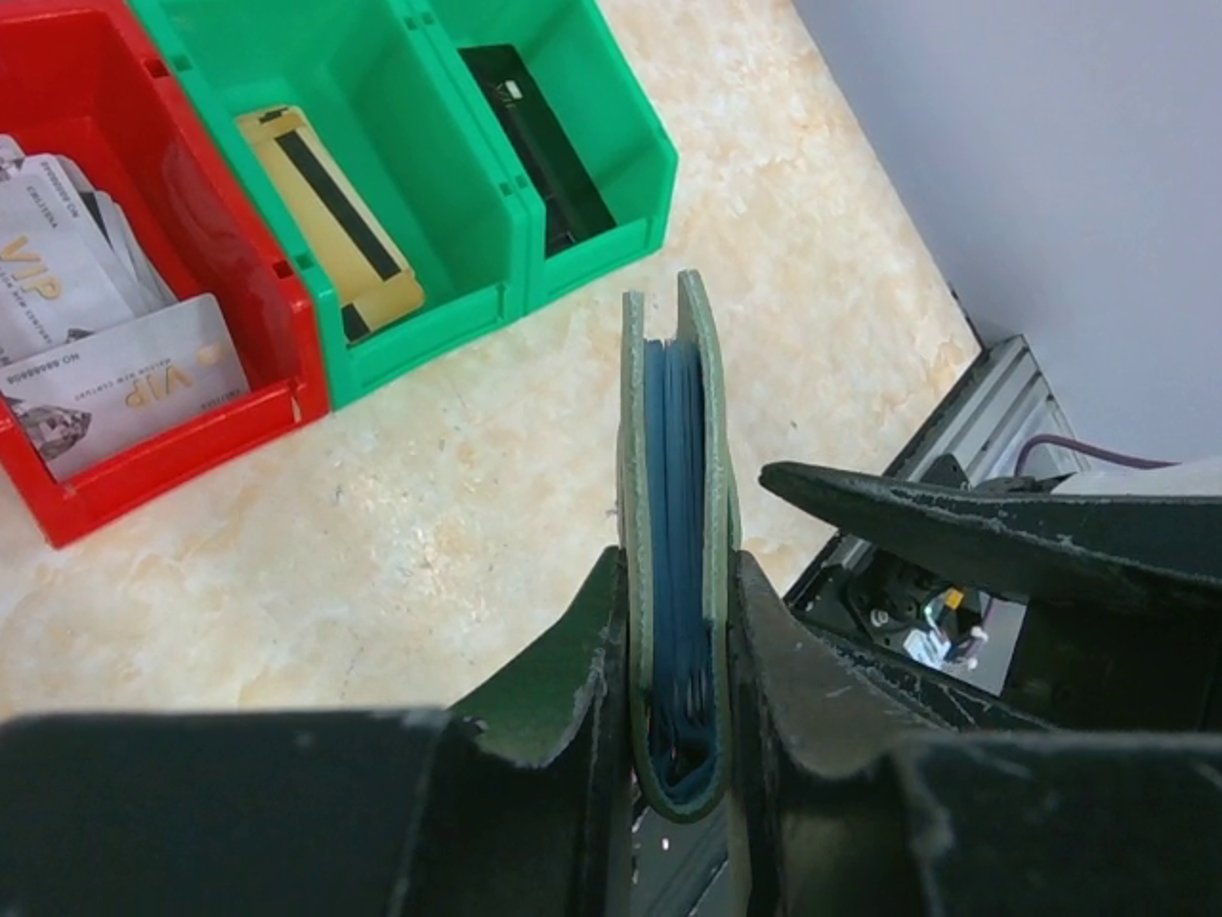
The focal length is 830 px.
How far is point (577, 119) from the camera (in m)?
0.510
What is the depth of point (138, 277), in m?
0.356
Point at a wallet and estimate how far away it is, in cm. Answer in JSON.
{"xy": [676, 491], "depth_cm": 11.3}
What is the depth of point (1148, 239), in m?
0.729
